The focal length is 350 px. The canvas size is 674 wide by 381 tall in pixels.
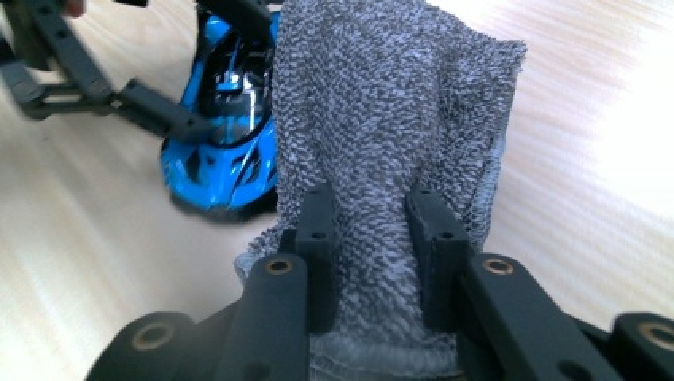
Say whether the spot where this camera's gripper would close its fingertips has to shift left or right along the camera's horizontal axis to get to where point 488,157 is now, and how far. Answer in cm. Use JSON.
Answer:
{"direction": "right", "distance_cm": 3.6}

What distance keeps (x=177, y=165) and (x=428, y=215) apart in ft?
0.466

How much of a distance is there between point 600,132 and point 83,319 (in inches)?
11.16

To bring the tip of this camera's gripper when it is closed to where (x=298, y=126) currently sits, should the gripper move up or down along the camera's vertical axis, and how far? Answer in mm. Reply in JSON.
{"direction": "up", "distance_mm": 25}

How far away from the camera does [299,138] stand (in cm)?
9.6

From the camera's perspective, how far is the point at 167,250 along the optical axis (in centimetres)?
17.3

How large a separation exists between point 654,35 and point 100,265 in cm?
36.3

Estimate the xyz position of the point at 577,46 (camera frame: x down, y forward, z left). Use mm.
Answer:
(-96, 229, -161)

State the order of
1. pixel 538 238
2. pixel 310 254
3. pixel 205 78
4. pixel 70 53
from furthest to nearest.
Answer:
pixel 205 78 → pixel 538 238 → pixel 70 53 → pixel 310 254

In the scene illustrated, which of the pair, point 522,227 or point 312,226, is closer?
point 312,226

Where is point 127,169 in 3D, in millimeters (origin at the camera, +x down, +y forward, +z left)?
(-12, 200, 121)

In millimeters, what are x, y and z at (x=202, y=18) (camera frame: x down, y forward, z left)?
(-109, 218, 85)

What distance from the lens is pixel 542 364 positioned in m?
0.044

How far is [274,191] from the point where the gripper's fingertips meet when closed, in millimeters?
80

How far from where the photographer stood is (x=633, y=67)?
21.7 cm

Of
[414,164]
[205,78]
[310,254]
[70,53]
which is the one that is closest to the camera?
[310,254]

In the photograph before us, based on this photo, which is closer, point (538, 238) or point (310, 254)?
point (310, 254)

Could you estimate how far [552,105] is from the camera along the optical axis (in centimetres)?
20.5

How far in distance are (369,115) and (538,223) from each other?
0.419 feet

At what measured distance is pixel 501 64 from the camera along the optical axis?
111mm

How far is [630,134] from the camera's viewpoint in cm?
19.2

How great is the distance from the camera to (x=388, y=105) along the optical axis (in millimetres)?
85

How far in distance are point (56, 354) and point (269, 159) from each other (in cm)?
12.7

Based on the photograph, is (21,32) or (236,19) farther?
(236,19)

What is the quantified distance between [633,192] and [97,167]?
0.960 feet

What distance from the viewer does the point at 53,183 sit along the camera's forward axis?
0.650ft

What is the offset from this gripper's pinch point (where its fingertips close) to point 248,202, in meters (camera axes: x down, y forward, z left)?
(-0.001, 0.055, 0.051)
